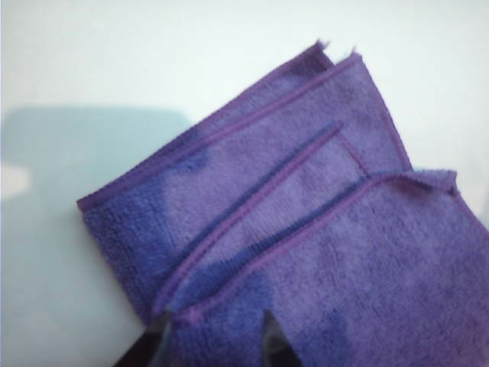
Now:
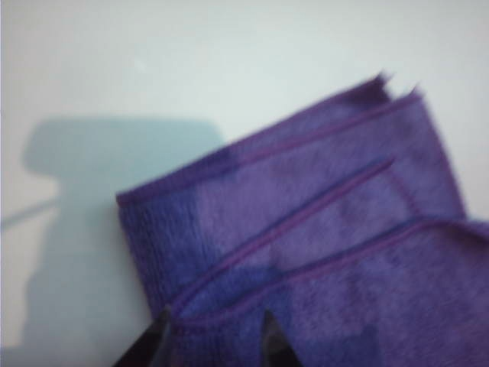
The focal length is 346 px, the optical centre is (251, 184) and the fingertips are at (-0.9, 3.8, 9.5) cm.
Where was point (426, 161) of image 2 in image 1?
[370, 122]
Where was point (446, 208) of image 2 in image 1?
[391, 164]
